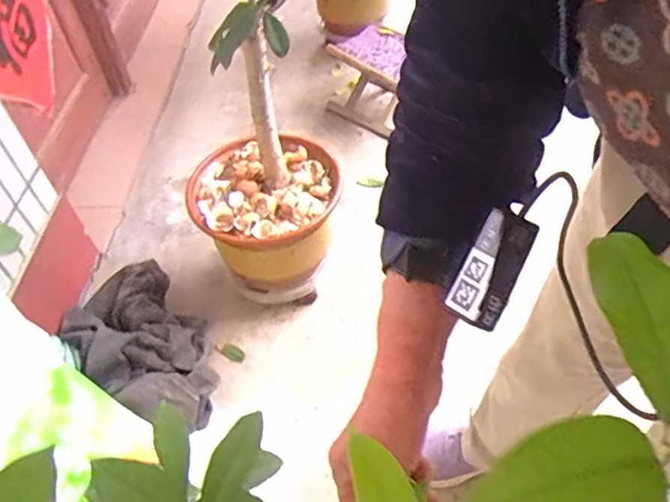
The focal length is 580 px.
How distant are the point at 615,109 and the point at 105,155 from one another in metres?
1.587

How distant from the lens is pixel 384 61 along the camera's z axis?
1634 millimetres

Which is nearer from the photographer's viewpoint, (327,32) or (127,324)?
(127,324)

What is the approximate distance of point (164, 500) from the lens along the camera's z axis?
0.344 m

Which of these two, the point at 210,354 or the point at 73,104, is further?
the point at 73,104

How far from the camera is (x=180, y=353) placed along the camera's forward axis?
1126 millimetres

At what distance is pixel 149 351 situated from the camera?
3.611ft

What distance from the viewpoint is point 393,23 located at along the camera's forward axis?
6.637ft

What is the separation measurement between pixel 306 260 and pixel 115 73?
3.447 feet

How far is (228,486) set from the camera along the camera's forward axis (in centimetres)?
35.3

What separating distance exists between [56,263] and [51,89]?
446 millimetres

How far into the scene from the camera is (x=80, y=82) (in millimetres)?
1614

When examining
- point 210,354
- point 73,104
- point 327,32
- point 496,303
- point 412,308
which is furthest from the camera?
point 327,32

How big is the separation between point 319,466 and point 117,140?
1.059 meters

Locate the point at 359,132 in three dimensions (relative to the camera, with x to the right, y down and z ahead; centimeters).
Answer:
(7.3, -35.6, 172.8)

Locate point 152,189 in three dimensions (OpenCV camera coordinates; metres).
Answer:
(-0.477, -0.160, 1.508)

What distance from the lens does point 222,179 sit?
1165mm

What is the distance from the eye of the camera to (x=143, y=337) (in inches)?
43.51

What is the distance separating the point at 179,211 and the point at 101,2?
770 millimetres

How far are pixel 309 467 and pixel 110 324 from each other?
1.673 feet

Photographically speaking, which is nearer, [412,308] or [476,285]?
[476,285]

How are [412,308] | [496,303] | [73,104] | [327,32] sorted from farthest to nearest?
[327,32] → [73,104] → [412,308] → [496,303]

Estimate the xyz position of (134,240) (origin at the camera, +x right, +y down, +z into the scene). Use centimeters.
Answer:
(-48.9, -2.5, 140.7)
